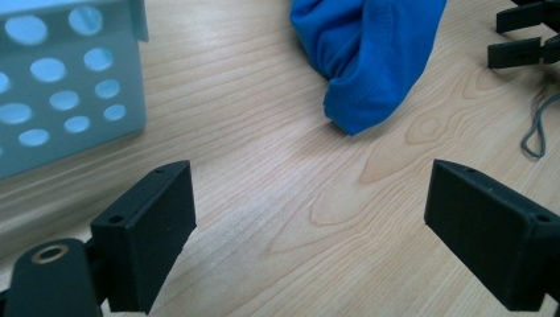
[request] From where this photo was taken, how far away is the spot at (159, 36)?
[1] 8.7 cm [2] 4.0 cm [3] 19.0 cm
[reply] 3
[request] From this vantage point, how far off is the spot at (379, 35)?
[1] 46.7 cm [2] 16.4 cm [3] 27.6 cm [4] 78.8 cm
[reply] 2
[request] the spot at (494, 215) vs the spot at (329, 123), which is further away
[1] the spot at (329, 123) [2] the spot at (494, 215)
[reply] 1
[request] Pick the nearer of the spot at (383, 41) and the spot at (231, 250).
[1] the spot at (383, 41) [2] the spot at (231, 250)
[reply] 2
